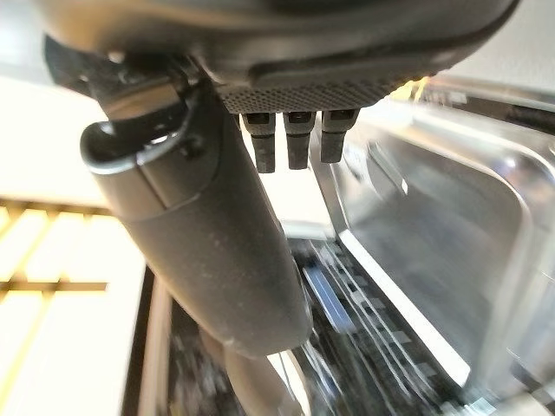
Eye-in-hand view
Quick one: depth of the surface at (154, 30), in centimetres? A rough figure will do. about 5 cm
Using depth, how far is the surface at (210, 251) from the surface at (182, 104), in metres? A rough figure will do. about 0.03 m
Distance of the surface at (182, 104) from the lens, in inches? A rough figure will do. about 2 in
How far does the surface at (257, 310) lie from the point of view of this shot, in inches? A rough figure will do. about 3 in
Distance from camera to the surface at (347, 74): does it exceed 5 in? no
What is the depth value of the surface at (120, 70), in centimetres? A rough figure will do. about 5 cm
